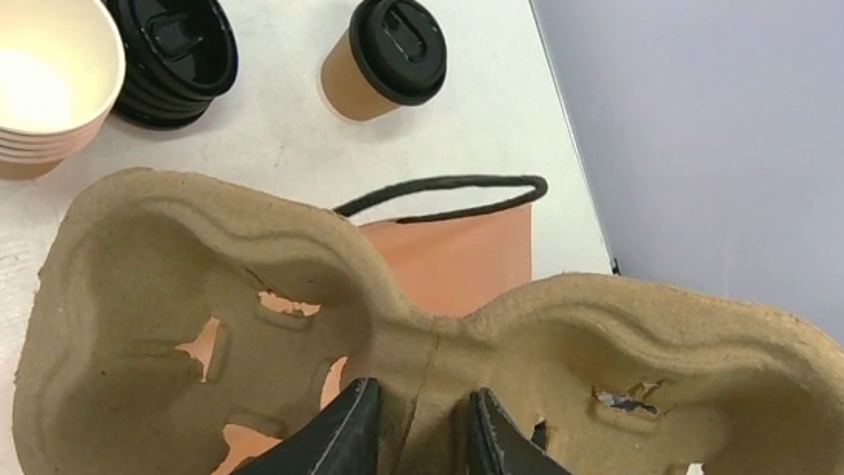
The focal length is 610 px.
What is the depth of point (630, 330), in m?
0.140
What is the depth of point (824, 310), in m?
0.667
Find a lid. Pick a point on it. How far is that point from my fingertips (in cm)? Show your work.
Where the fingertips would meet: pixel (421, 396), depth ≈ 14.9 cm
Lid: pixel (395, 37), depth ≈ 46.6 cm
Forward = object depth - fingertip depth = 46.6 - 14.9 = 31.7 cm
Right of the fingertips ≈ -3.1 cm
Down from the fingertips ≈ -24.0 cm
Distance = √(forward² + right² + down²) = √(31.7² + (-3.1)² + (-24.0)²) = 39.9 cm
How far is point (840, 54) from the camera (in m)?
0.569
